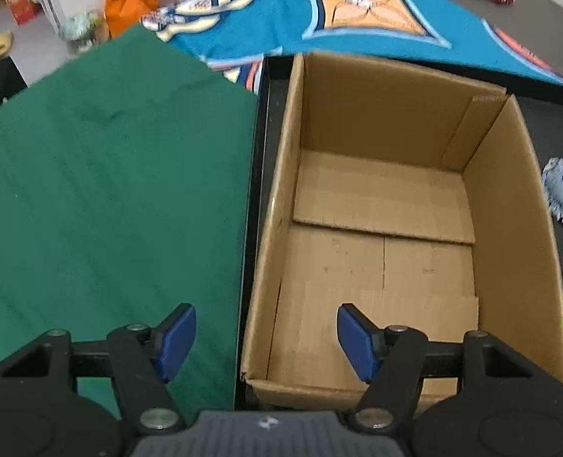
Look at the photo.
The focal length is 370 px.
Q1. Please compute the straight-line distance between the green cloth at 64,209 and the open cardboard box at 514,209. Measure in cm.
A1. 35.0 cm

Q2. Estimate the distance between the camera and point 402,305. Measure in cm.
A2. 23.0 cm

Q3. Please compute the straight-line distance between point 77,249 and point 52,117. Measure in cm.
A3. 18.3 cm

Q4. depth of the open cardboard box at 514,209
Measure in cm.
A4. 20.0 cm

